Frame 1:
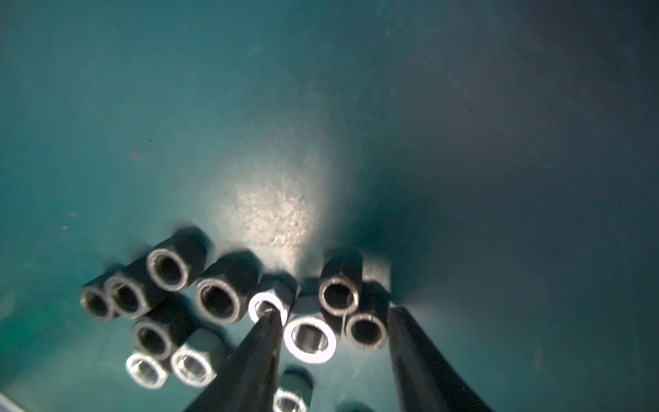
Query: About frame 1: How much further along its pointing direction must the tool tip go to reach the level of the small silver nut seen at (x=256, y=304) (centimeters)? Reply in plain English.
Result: Moving straight along its axis, the tool tip reaches the level of the small silver nut seen at (x=256, y=304) after 1.2cm.
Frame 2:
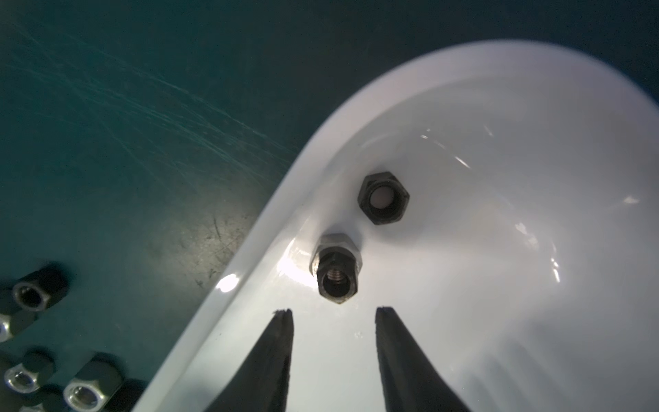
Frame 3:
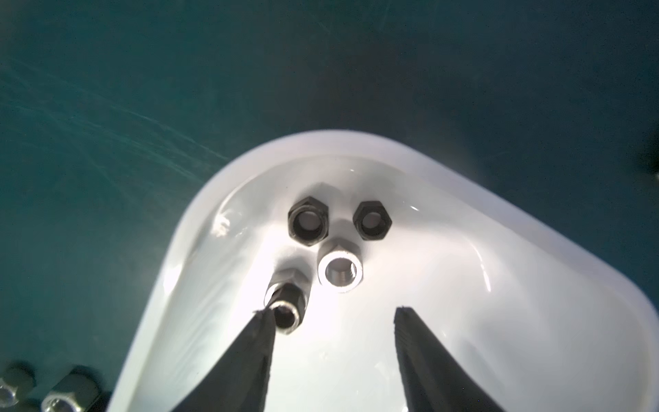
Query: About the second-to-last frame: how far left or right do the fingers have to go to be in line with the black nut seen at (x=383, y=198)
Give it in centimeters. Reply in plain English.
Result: Relative to the jaws, the side-to-side position of the black nut seen at (x=383, y=198) is 2.2cm right.
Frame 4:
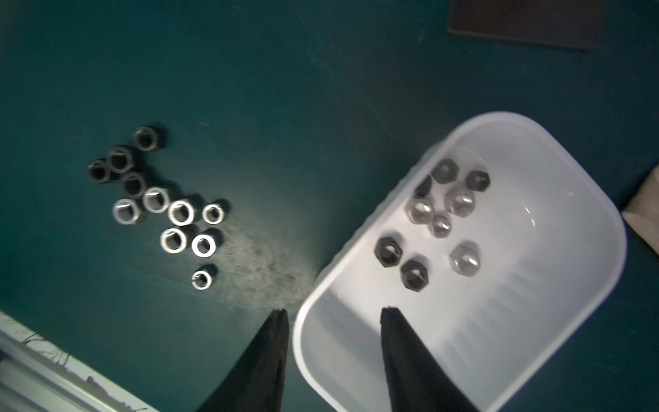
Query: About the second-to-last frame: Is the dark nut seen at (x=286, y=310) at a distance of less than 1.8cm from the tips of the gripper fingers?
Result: No.
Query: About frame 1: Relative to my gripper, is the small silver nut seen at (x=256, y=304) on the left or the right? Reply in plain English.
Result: Compared with the jaws, the small silver nut seen at (x=256, y=304) is off to the left.
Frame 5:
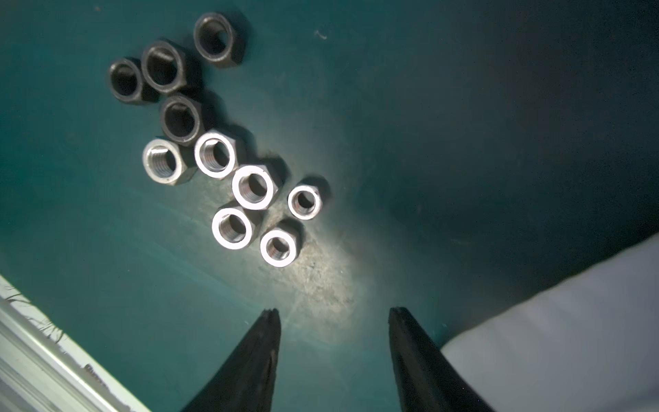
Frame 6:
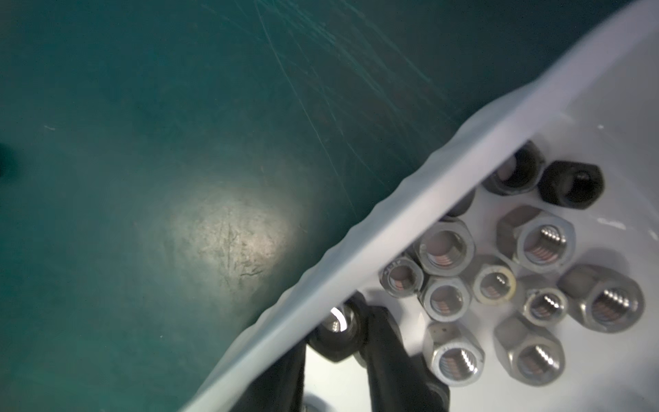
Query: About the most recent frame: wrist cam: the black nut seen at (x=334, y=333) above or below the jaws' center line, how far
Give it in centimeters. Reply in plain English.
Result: To line the gripper up with the black nut seen at (x=334, y=333) in its own frame, it must move 0.6cm up.
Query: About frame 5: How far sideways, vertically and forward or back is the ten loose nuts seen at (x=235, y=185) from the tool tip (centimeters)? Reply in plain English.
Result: The gripper-frame move from the fingertips to the ten loose nuts seen at (x=235, y=185) is 5.5cm left, 3.9cm up and 5.4cm forward.
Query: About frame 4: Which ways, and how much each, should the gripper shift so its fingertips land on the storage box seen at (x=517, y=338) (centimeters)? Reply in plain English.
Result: In gripper coordinates, the offset from the fingertips to the storage box seen at (x=517, y=338) is 16.0cm right, 10.3cm down and 7.0cm forward.
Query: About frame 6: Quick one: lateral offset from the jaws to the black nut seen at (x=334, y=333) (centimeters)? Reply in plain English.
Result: Measured left/right from the fingertips, the black nut seen at (x=334, y=333) sits 0.2cm left.
